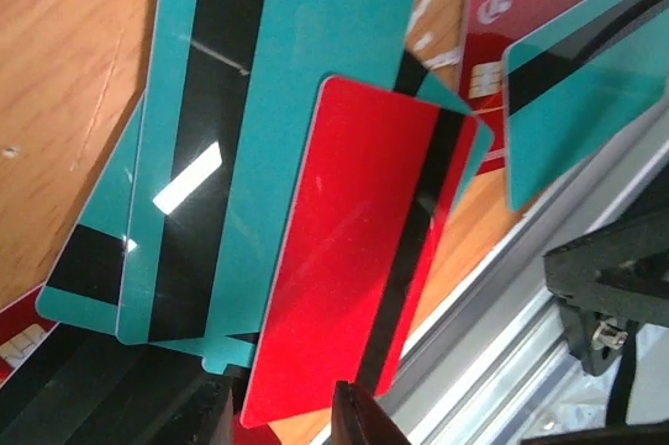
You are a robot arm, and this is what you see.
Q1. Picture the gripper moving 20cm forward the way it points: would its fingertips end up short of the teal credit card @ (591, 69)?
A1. nope

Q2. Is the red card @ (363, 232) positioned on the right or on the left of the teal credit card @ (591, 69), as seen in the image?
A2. left

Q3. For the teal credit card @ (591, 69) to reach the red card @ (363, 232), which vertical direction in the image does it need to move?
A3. down

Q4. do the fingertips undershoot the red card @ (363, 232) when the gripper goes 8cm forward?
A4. nope

